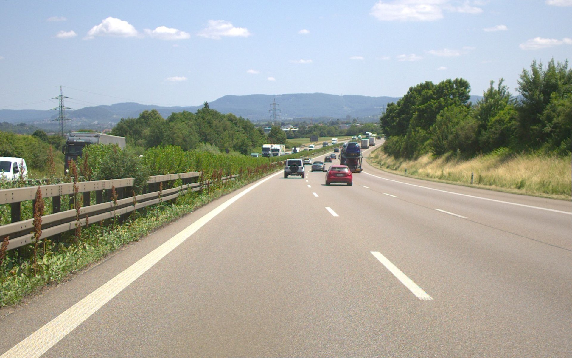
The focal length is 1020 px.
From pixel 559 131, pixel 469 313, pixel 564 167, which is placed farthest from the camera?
pixel 559 131

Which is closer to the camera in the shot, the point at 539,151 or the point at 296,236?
the point at 296,236

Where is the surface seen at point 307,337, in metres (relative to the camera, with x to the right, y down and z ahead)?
(0.21, 1.42, 9.04)

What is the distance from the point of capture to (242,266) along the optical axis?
15.1 meters

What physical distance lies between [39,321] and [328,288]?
3988mm

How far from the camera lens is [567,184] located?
5576 centimetres

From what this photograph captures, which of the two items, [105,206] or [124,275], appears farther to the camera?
[105,206]

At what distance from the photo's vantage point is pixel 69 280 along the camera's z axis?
41.7 feet

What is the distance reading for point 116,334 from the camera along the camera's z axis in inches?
360

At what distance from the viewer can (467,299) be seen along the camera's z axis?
11.8 metres

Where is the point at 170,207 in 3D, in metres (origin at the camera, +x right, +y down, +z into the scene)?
(-3.28, 0.91, 29.58)

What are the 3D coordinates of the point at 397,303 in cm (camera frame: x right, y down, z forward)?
(125, 141, 1128)

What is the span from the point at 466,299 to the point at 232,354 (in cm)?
422

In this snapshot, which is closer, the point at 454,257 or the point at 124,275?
the point at 124,275

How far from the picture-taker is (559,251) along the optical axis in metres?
18.4

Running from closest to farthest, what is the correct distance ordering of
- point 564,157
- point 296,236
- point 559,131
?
1. point 296,236
2. point 564,157
3. point 559,131

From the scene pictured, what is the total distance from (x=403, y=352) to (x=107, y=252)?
8450mm

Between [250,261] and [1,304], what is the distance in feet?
19.8

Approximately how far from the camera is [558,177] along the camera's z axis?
60.1 m

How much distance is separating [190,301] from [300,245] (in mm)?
7849

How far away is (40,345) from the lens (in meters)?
8.55

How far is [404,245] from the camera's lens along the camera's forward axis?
19419mm

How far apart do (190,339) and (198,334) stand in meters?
0.25
